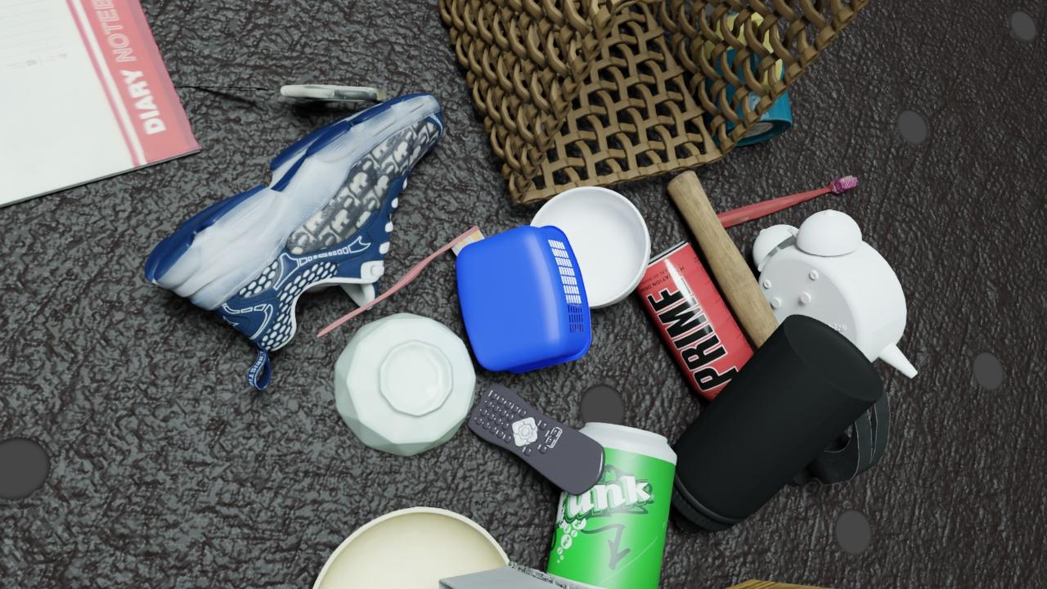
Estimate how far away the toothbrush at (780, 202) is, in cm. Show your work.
Edge pixels: (719, 221), (857, 180)
Physical size across the line of sight: about 14.5 cm
Apparent size = sqrt((857 - 719)^2 + (221 - 180)^2) = 144 px
Focal length: about 750 px
Distance = focal length * physical size / apparent size = 750 * 14.5 / 144 = 75.5 cm
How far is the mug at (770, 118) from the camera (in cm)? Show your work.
Edge pixels: (732, 11), (753, 144)
Physical size across the line of sight: about 12.8 cm
Apparent size = sqrt((753 - 732)^2 + (144 - 11)^2) = 135 px
Distance = focal length * physical size / apparent size = 750 * 12.8 / 135 = 71.1 cm
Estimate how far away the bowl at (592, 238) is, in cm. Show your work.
Edge pixels: (560, 193), (631, 292)
Physical size across the line of sight: about 10.6 cm
Apparent size = sqrt((631 - 560)^2 + (292 - 193)^2) = 122 px
Distance = focal length * physical size / apparent size = 750 * 10.6 / 122 = 65.2 cm
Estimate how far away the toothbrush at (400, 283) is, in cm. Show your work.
Edge pixels: (320, 337), (478, 228)
Physical size across the line of sight: about 15.3 cm
Apparent size = sqrt((478 - 320)^2 + (337 - 228)^2) = 192 px
Distance = focal length * physical size / apparent size = 750 * 15.3 / 192 = 59.8 cm
